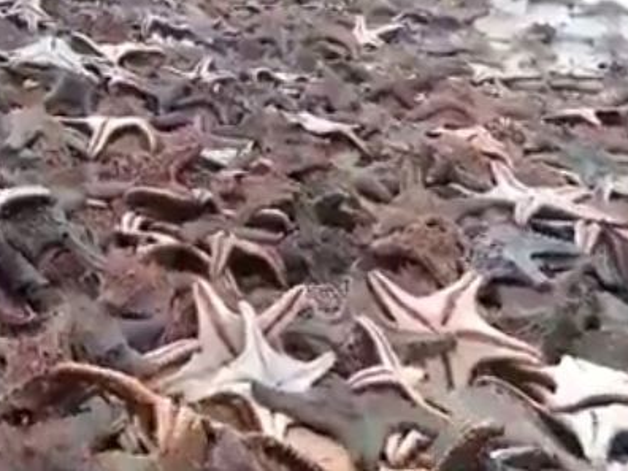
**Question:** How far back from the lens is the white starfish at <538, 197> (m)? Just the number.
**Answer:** 1.74

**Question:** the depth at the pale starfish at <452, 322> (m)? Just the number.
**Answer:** 1.43

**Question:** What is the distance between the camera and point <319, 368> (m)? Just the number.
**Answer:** 1.36

